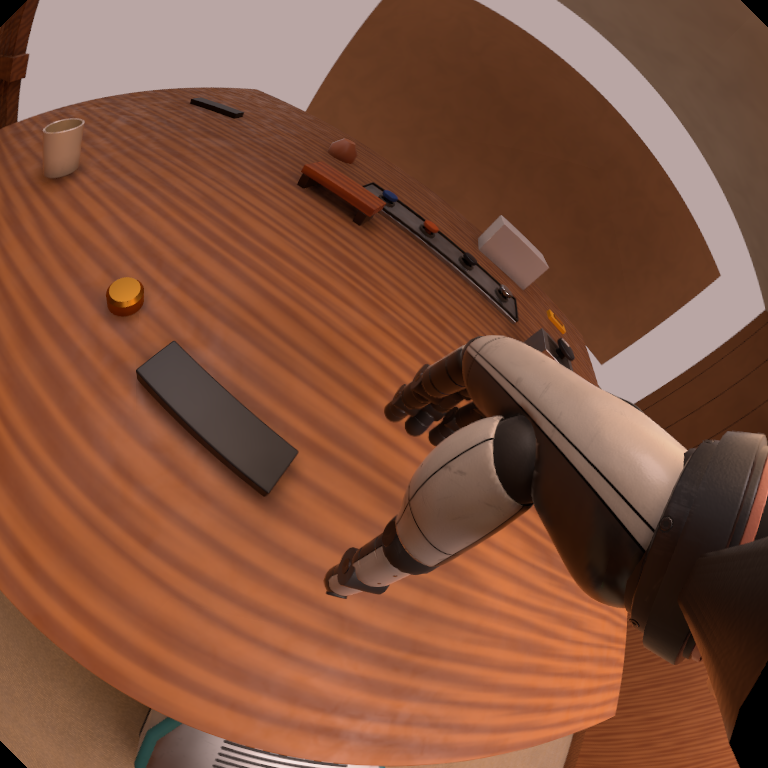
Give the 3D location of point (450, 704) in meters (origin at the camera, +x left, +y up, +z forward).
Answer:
(-0.071, -0.343, 0.207)

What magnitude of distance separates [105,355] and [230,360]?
0.433 ft

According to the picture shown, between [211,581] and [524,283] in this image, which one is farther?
[524,283]

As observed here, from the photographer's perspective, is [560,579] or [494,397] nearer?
[494,397]

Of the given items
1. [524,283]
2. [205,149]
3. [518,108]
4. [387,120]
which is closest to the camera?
[205,149]

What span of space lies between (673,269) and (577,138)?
2.44 meters

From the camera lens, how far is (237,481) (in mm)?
241

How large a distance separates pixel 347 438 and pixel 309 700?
0.865ft

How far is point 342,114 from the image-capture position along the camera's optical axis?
331.5 centimetres

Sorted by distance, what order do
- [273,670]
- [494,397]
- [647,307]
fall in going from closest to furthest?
[494,397] → [273,670] → [647,307]

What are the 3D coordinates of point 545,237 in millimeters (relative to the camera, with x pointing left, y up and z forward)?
(-2286, 2074, 3740)

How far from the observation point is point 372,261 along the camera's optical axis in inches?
21.16

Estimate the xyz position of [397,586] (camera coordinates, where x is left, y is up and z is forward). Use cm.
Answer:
(-1.3, -19.8, 26.6)

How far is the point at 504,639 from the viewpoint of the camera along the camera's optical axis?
285 mm

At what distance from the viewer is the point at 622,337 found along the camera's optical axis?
13.851ft

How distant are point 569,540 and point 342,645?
0.25 metres

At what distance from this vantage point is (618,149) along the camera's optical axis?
2485 mm

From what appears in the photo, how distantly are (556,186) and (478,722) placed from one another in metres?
4.80

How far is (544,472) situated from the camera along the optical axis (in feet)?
0.27

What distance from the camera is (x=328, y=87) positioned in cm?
303.7

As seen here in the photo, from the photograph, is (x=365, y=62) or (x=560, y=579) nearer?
(x=560, y=579)

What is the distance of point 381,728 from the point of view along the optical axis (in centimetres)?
16.7

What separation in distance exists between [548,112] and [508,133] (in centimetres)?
65.2
